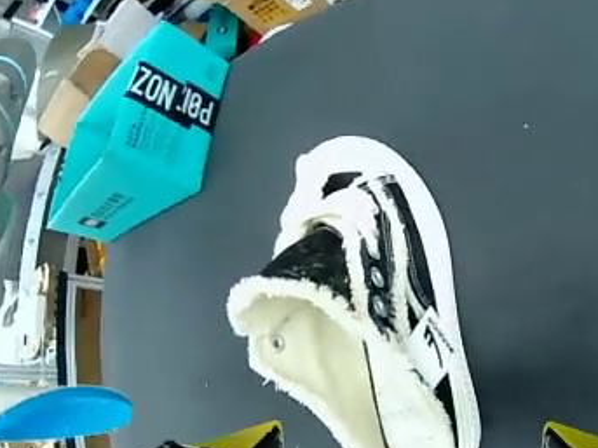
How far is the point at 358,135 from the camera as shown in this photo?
327 millimetres

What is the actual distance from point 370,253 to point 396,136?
0.148 m

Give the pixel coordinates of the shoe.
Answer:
[366,312]

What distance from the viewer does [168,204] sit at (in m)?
0.508

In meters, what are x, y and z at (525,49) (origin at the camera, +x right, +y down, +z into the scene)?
(0.176, -0.161, 0.245)

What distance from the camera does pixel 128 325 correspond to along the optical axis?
0.544 metres

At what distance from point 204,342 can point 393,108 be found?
12.21 inches

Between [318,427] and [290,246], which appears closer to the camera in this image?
[290,246]

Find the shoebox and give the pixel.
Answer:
(150, 129)

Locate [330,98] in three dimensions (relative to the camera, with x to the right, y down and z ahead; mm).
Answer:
(26, -131, 367)

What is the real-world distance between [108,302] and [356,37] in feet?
1.946

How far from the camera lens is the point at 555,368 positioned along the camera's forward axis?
17.0 cm

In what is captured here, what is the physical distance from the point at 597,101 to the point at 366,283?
222 millimetres

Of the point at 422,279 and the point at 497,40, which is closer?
the point at 422,279

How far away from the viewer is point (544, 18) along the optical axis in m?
0.242

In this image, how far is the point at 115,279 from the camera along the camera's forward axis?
2.019 ft

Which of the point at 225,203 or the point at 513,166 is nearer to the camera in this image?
the point at 513,166

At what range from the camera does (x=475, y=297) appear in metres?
0.219

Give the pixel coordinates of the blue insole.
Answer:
[0,422]

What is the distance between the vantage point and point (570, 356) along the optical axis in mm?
166
